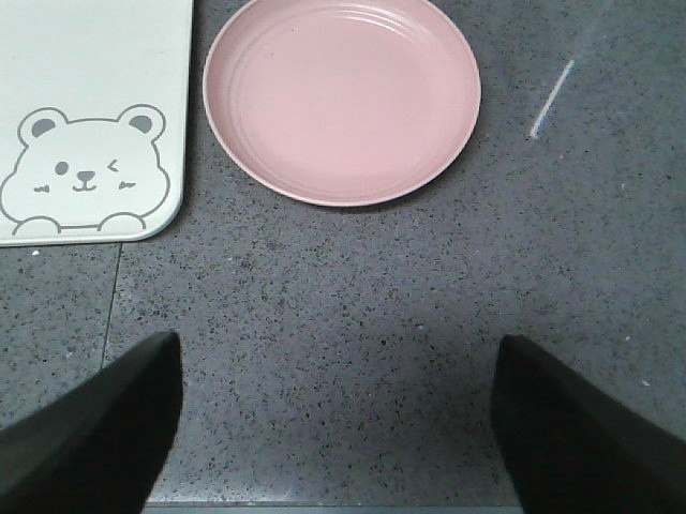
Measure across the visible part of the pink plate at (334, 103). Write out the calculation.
Actual span ≈ 19.3 cm
Edges: (205, 103), (478, 103)
Span in pixels = 478 - 205 = 273 px
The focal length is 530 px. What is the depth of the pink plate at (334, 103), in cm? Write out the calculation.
Depth = focal length · actual span / span in pixels = 530 · 19.3 / 273 = 37.5 cm
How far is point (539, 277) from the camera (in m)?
0.361
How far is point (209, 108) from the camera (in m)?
0.374
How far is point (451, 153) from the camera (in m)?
0.366
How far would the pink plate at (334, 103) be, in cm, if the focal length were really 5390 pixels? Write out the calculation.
Depth = focal length · actual span / span in pixels = 5390 · 19.3 / 273 = 381.1 cm
